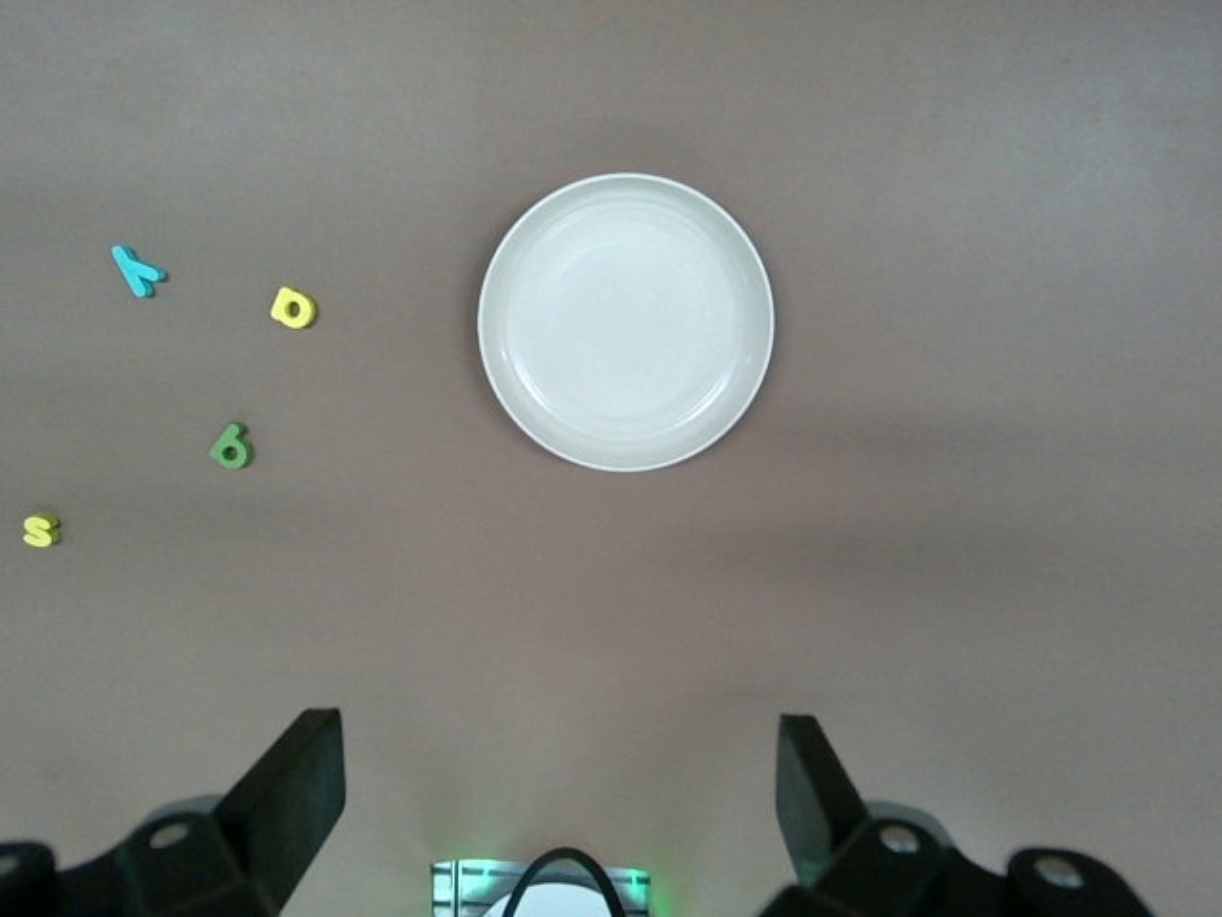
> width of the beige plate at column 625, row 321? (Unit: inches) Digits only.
7.8
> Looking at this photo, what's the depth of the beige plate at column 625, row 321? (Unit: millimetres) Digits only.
514
